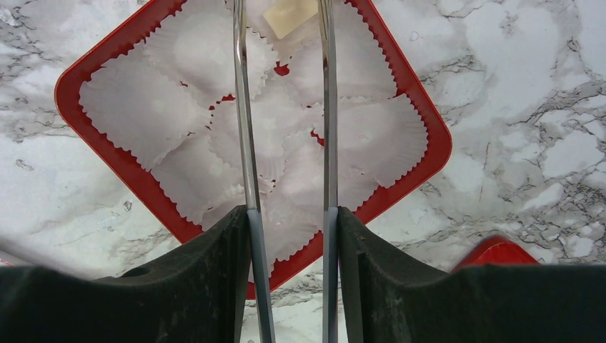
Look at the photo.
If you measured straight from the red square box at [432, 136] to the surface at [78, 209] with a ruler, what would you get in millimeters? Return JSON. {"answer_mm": 280}
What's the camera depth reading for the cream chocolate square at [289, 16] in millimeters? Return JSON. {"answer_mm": 206}
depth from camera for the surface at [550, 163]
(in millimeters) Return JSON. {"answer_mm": 277}
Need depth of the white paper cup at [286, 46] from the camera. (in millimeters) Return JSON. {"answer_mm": 214}
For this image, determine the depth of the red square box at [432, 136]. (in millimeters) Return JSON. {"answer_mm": 224}
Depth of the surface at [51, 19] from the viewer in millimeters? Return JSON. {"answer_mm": 212}
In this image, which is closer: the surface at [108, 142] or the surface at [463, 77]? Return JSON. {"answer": "surface at [108, 142]"}
